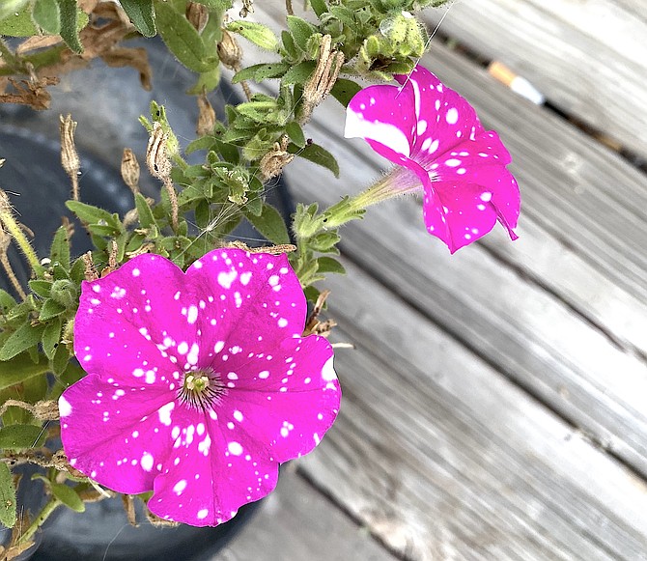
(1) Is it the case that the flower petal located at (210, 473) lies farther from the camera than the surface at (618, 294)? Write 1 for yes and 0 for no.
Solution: 0
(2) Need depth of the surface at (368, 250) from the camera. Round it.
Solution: roughly 46 cm
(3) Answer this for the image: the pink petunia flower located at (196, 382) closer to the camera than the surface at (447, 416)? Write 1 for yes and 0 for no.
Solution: 1
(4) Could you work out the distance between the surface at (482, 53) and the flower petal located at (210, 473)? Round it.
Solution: roughly 26 cm
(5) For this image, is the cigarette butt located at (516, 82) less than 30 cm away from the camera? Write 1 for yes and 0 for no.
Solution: 0
